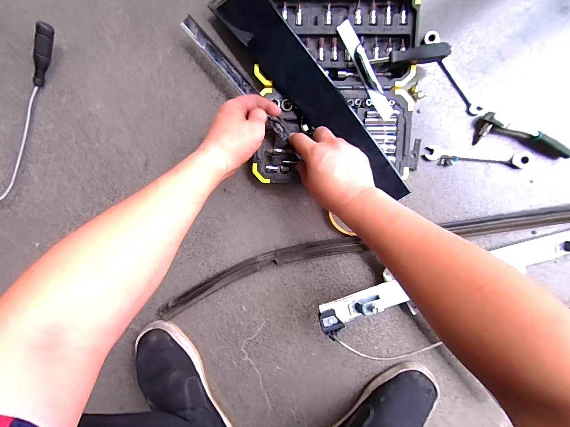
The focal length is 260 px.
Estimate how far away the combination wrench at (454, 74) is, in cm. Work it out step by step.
Edges: (427, 32), (480, 115)
Actual size across the line of sight ≈ 16.2 cm
Apparent size = √((480 - 427)² + (115 - 32)²) = 98 px
Distance = focal length · actual size / apparent size = 260 · 16.2 / 98 = 43.0 cm
